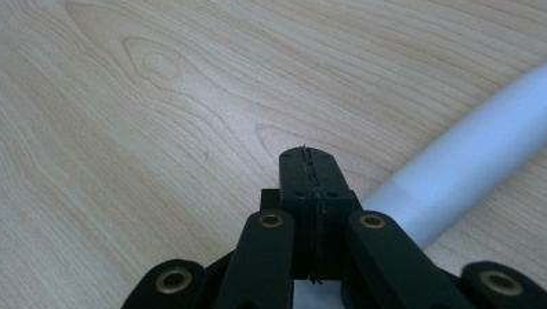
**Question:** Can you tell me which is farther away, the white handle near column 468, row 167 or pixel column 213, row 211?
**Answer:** Pixel column 213, row 211.

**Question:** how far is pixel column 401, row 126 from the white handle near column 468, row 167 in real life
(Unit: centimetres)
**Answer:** 3.1 cm.

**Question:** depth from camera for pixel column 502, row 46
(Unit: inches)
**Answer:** 5.2 in.

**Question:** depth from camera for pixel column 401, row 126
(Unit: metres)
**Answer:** 0.127 m.

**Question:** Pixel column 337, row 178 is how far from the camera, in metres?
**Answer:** 0.084 m.

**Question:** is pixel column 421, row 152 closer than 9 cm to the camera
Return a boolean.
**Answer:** False

